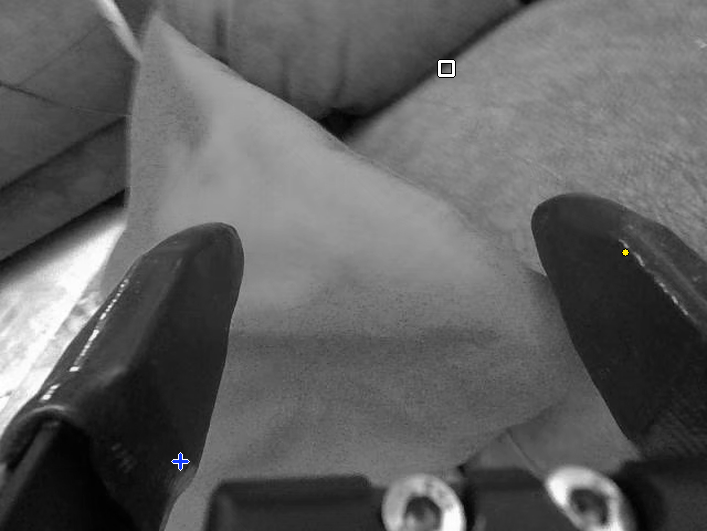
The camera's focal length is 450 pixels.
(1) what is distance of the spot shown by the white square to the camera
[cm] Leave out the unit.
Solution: 22.5
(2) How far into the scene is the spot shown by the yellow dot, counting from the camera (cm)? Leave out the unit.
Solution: 7.2
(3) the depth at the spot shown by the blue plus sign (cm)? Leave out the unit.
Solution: 6.7
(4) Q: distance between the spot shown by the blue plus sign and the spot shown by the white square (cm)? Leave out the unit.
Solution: 21.5
